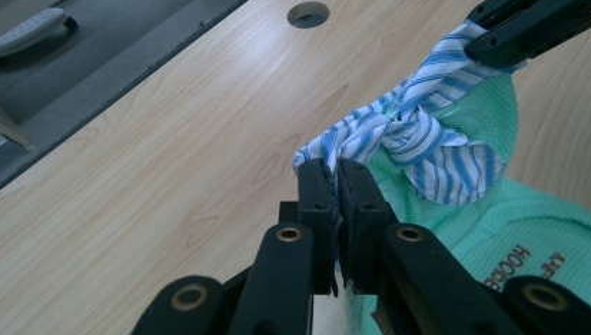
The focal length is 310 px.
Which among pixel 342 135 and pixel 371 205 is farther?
pixel 342 135

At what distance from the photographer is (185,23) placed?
131.1 centimetres

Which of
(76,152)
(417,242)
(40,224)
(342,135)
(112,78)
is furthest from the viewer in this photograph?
(112,78)

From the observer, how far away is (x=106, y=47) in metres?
1.301

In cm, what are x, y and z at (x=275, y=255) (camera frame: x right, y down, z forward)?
(-0.4, 1.8, 6.4)

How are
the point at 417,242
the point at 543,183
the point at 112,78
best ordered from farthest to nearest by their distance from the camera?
the point at 112,78
the point at 543,183
the point at 417,242

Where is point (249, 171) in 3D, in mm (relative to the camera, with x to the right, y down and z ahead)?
(-39, 3, 267)

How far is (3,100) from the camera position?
48.29 inches

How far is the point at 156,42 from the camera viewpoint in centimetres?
127.7

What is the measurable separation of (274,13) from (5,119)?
122.7cm

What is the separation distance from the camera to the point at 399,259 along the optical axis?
0.062m

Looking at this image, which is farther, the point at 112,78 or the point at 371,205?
the point at 112,78

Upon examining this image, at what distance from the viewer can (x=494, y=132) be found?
0.473ft

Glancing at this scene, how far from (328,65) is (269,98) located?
7.0cm

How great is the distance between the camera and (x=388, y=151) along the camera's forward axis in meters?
0.120

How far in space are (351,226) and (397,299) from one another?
0.065 feet

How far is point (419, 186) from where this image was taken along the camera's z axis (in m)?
0.135

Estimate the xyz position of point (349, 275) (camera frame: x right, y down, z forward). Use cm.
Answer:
(1.4, 2.8, 8.0)

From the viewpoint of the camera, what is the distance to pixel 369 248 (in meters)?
0.077

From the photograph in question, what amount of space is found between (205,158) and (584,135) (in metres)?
0.311

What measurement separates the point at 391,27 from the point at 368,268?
31.7 cm

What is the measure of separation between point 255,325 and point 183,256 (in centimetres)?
21.1

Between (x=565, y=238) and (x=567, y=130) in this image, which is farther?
(x=567, y=130)
